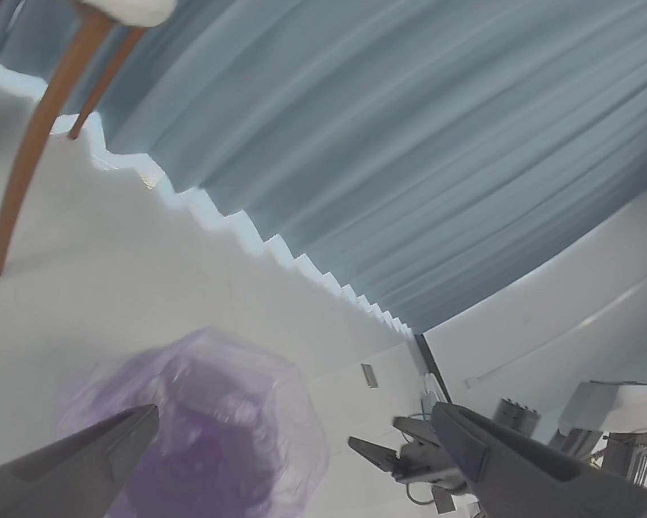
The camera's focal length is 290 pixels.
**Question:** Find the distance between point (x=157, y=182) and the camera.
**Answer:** approximately 0.751 metres

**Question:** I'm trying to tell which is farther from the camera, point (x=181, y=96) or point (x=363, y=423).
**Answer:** point (x=363, y=423)

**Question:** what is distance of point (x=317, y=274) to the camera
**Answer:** approximately 1.441 metres

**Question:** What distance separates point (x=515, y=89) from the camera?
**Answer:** approximately 0.864 metres

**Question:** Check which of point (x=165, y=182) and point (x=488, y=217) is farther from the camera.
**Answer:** point (x=488, y=217)

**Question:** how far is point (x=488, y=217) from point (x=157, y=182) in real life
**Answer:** approximately 1.478 metres

